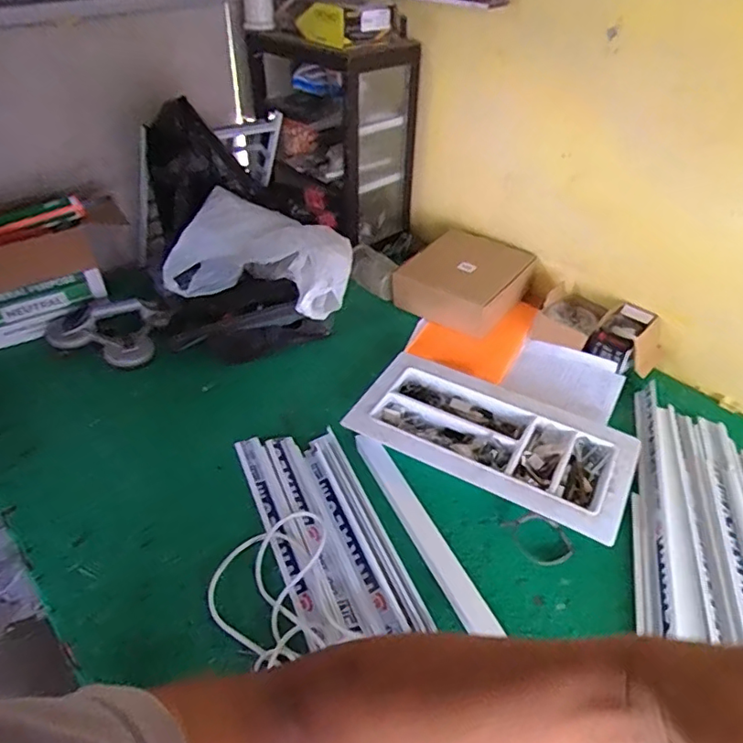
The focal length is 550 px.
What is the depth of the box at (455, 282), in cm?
136.1
